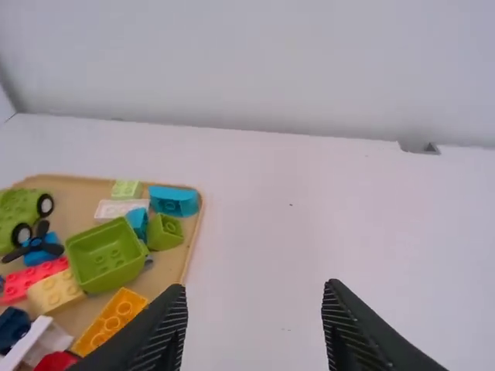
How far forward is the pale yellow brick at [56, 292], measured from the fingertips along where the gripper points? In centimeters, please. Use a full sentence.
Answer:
Moving straight along its axis, the tool tip reaches the level of the pale yellow brick at [56, 292] after 14.6 cm.
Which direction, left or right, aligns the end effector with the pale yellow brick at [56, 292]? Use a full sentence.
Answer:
In the photo, the pale yellow brick at [56, 292] is found to the left of the gripper.
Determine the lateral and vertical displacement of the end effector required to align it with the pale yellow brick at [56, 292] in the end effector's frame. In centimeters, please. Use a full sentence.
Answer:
To line the gripper up with the pale yellow brick at [56, 292] in its own frame, it should move 19.2 cm to the left and 14.6 cm down.
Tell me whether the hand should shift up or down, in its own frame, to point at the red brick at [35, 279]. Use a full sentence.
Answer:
In the end effector's frame, the vertical direction toward the red brick at [35, 279] is down.
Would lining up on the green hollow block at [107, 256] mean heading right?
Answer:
No.
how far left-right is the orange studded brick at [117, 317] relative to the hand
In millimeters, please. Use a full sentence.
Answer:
With respect to the gripper tips, the lateral displacement of the orange studded brick at [117, 317] is 128 mm to the left.
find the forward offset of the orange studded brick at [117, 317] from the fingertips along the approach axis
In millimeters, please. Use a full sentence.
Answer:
In the gripper's forward direction, the gap from the tips to the orange studded brick at [117, 317] measures 127 mm.
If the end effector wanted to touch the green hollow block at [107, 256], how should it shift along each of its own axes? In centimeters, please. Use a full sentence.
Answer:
The TCP reaches the green hollow block at [107, 256] after a tool-frame translation of 16.0 cm to the left, 13.7 cm down and 19.1 cm forward.
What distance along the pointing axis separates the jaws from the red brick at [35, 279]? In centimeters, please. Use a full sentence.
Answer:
In the pointing direction, the distance still to close between the jaws and the red brick at [35, 279] is 16.8 cm.
